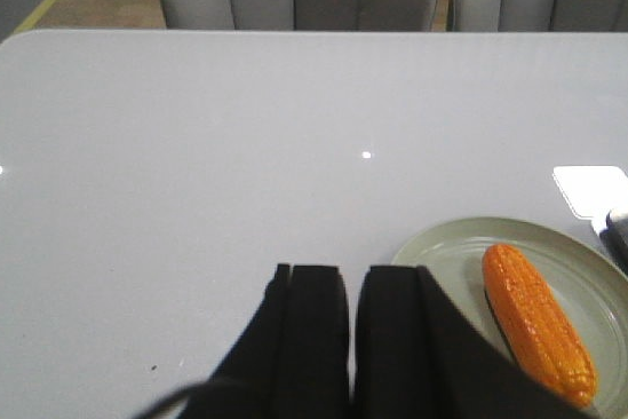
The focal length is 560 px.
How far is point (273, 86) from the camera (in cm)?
71.9
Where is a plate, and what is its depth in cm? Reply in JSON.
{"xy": [605, 307], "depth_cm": 44.0}
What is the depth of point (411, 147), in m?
0.625
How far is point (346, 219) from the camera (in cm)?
52.6
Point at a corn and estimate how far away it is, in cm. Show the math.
Position in the image: (549, 350)
Endpoints: (509, 344), (562, 311)
Span in pixels = sqrt((562 - 509)^2 + (344 - 311)^2) = 62 px
Actual span: about 4.3 cm
Depth = focal length * actual span / span in pixels = 560 * 4.3 / 62 = 38.8 cm
